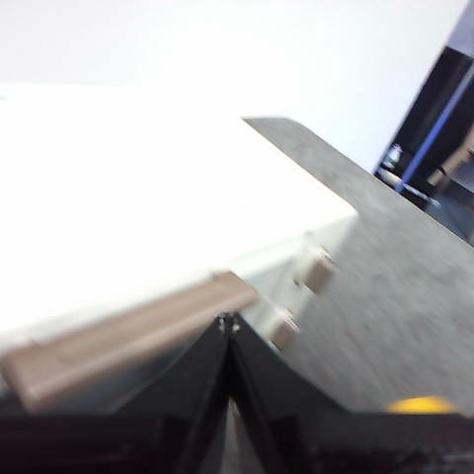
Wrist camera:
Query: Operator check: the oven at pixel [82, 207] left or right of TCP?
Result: Left
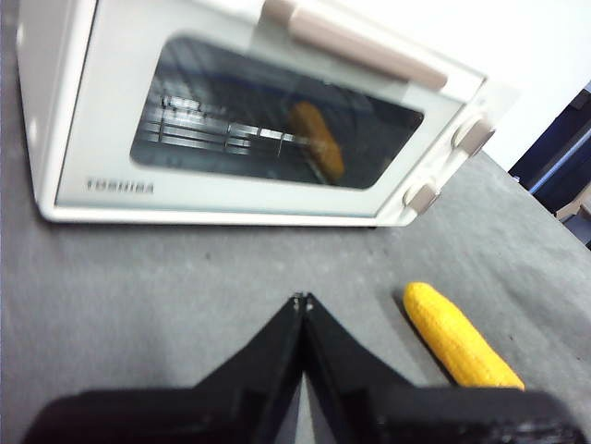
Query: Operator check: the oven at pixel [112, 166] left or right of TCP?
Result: Left
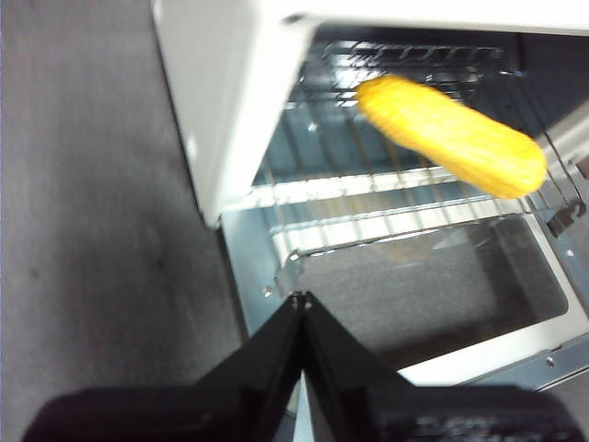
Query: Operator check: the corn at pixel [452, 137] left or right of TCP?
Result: Right
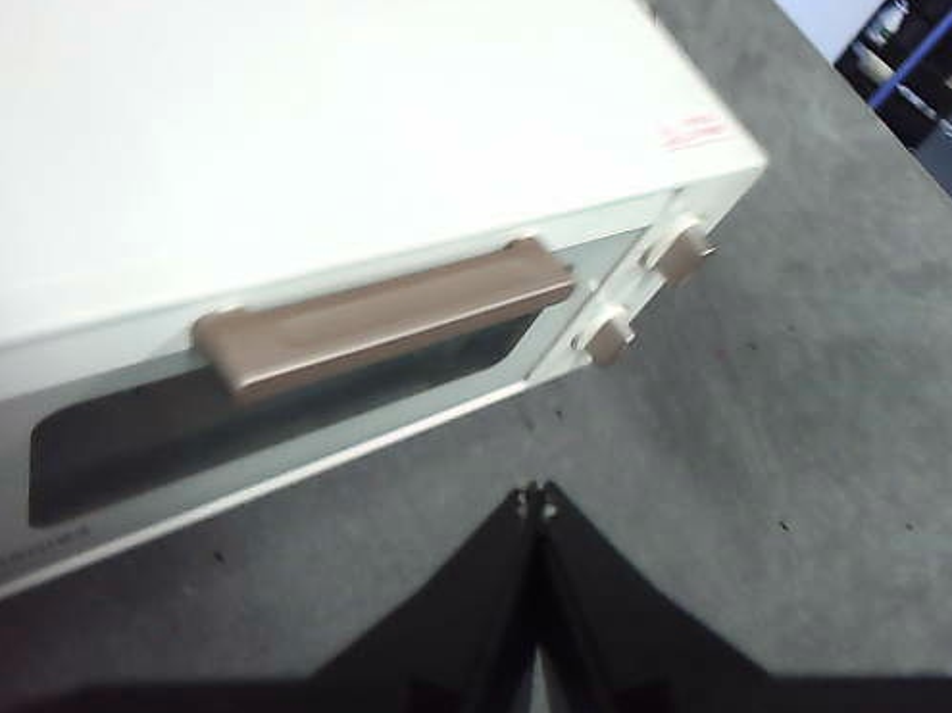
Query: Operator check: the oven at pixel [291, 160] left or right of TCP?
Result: Left
